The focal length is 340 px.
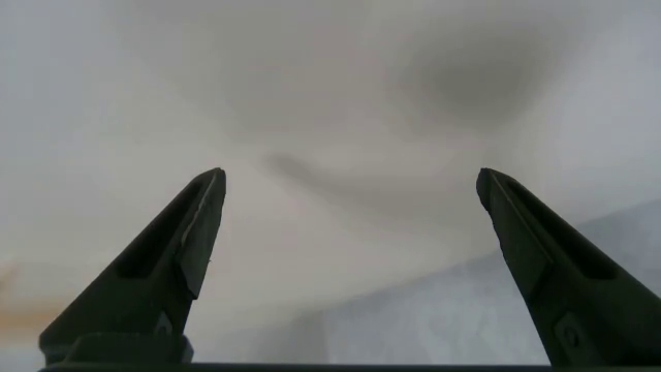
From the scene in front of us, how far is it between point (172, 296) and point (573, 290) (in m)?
0.098

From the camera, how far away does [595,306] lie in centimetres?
7.2

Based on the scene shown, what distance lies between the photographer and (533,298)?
9.4 cm

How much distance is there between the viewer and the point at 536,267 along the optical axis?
9.2cm

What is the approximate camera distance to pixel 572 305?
79 millimetres

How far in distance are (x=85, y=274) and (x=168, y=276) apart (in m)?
0.243

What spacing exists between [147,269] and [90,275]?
236mm

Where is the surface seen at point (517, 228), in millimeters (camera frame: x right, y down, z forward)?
(57, 13, 102)

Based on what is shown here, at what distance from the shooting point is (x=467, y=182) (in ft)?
0.714

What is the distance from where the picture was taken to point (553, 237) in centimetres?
9.2

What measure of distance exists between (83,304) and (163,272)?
0.65 inches

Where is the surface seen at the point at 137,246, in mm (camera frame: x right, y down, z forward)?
(-49, 15, 85)

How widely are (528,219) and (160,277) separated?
10.1cm

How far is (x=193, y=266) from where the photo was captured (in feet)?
0.315

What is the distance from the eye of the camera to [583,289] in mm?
76

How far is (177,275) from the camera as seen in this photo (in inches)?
3.47

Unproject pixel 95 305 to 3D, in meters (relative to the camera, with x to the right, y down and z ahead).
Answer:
(-0.049, 0.025, 0.070)
